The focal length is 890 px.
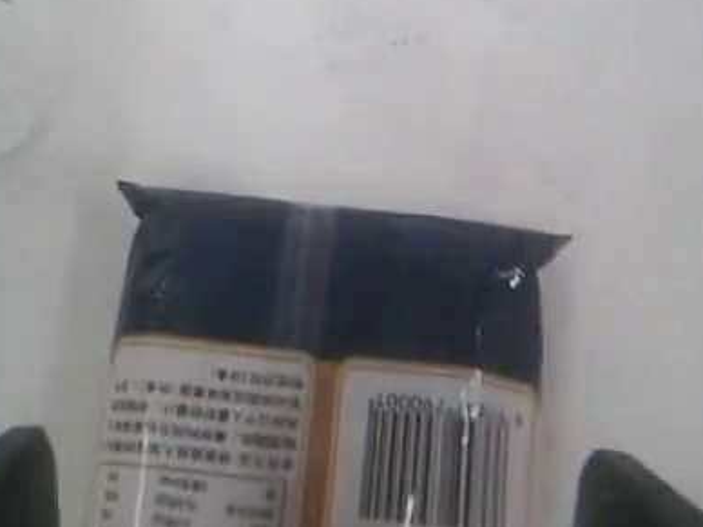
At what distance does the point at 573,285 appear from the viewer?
21.4 centimetres

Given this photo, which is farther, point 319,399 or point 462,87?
point 462,87

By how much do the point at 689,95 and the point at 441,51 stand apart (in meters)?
0.063

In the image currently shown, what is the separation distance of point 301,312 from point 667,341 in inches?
3.53

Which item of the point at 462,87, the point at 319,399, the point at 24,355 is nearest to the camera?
the point at 319,399

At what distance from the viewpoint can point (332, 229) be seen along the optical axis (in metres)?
0.186

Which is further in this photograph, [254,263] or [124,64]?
[124,64]

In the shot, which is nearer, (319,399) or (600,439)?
(319,399)

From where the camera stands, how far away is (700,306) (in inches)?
8.43

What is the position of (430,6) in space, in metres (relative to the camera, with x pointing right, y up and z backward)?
(0.020, 0.066, -0.231)

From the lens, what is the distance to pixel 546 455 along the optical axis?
0.202 m

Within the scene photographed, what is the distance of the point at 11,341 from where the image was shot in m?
0.199

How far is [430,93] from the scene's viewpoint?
22.5 centimetres

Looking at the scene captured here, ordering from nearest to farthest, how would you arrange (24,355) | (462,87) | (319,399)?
(319,399) → (24,355) → (462,87)

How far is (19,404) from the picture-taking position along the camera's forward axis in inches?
7.68

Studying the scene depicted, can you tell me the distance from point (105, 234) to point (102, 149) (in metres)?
0.022

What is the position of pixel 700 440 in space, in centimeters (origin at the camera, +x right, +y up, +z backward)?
(7.9, -4.0, -20.5)

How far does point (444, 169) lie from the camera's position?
21.9 cm

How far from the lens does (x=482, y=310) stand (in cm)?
18.3

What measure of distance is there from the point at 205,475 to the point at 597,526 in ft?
0.287

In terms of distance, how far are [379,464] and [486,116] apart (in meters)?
0.096

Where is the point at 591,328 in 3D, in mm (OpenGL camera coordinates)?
(56, -15, -211)

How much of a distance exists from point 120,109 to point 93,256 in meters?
0.038
